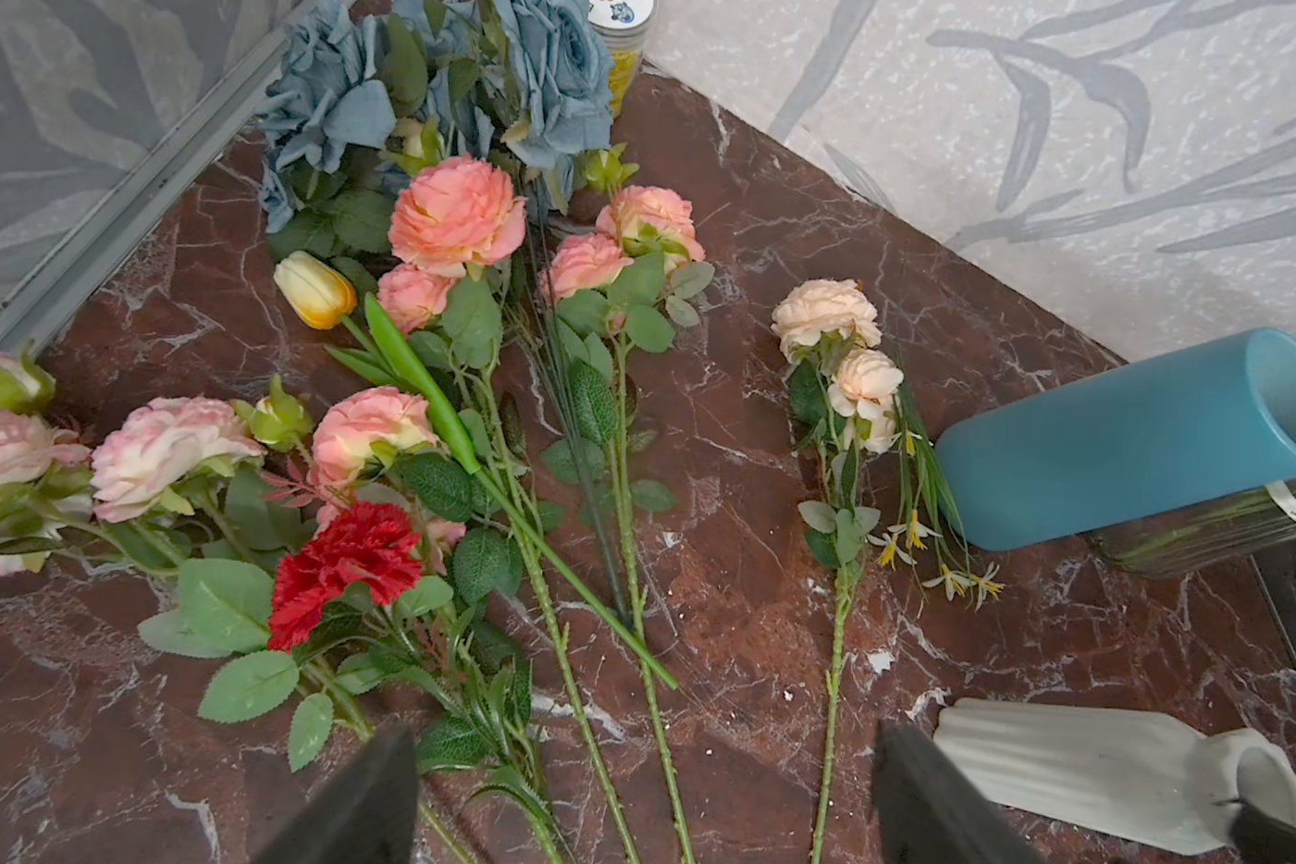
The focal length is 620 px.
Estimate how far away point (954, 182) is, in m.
0.57
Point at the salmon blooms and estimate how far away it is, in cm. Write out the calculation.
Pixel: (452, 212)
Opposite edges: (396, 203), (523, 229)
Span in the image = sqrt((523 - 396)^2 + (229 - 203)^2) = 130 px
True span ≈ 6.7 cm
Distance from the camera = focal length * true span / span in the image = 620 * 6.7 / 130 = 32.0 cm
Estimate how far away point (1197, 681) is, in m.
0.53
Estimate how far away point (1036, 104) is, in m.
0.49
